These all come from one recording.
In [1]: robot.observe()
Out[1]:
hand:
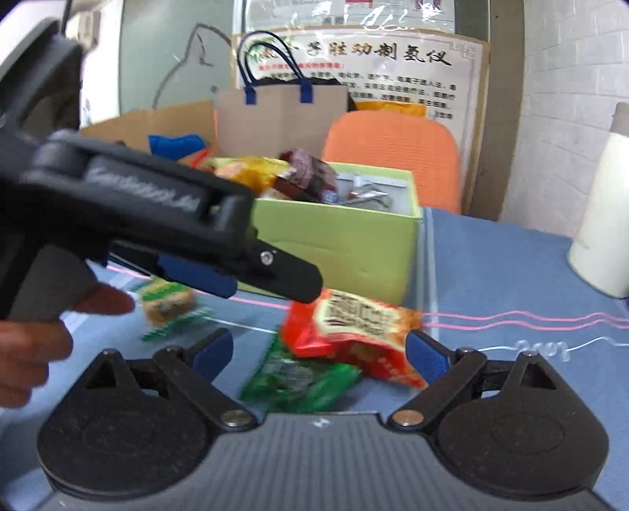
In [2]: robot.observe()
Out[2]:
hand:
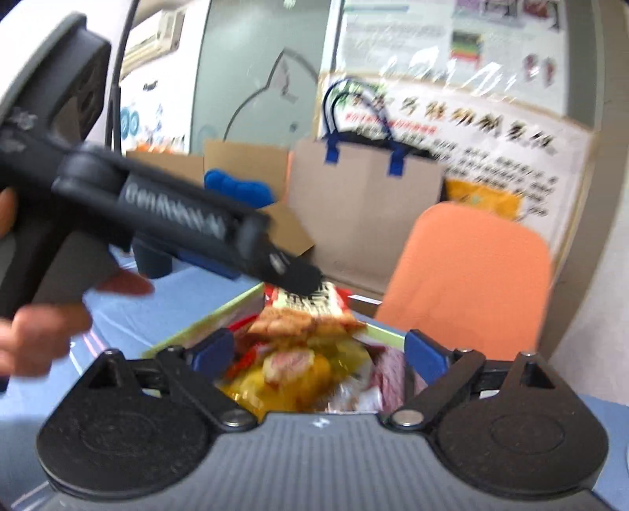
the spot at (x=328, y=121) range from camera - 739mm
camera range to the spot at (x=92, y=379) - 61mm
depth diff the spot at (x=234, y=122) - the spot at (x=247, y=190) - 423mm
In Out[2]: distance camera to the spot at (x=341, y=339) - 246mm
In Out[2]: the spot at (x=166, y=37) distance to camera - 1251mm
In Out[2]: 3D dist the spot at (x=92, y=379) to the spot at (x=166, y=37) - 2103mm
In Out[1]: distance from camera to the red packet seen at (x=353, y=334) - 173mm
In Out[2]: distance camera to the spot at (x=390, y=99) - 867mm
